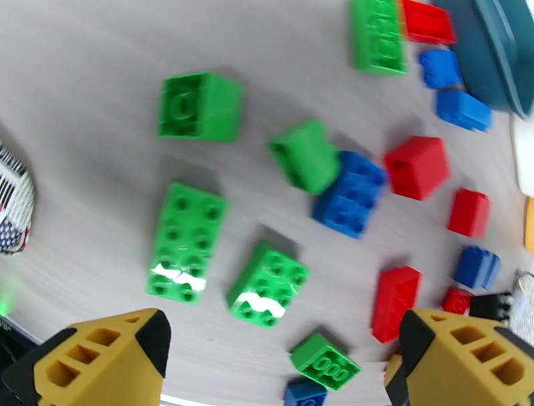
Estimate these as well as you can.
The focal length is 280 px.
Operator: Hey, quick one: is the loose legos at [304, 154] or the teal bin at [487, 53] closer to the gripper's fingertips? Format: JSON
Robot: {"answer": "loose legos"}
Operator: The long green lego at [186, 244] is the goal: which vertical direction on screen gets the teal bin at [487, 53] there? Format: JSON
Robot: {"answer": "down"}
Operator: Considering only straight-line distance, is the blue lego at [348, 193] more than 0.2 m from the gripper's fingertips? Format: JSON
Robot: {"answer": false}
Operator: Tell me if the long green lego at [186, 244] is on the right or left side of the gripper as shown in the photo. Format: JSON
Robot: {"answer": "left"}
